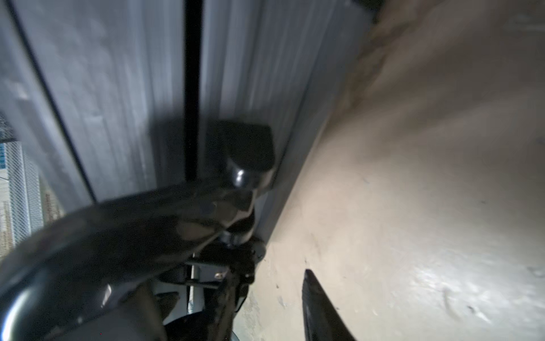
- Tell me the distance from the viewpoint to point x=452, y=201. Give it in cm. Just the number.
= 10.6
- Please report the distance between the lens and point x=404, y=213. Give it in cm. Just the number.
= 12.8
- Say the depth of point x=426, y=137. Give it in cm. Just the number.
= 11.2
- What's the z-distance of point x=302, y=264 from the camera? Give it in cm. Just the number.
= 22.6
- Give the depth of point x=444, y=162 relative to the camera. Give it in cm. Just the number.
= 10.7
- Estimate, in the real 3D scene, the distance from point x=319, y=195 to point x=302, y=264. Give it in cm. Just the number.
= 9.0
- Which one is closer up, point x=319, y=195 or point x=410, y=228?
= point x=410, y=228
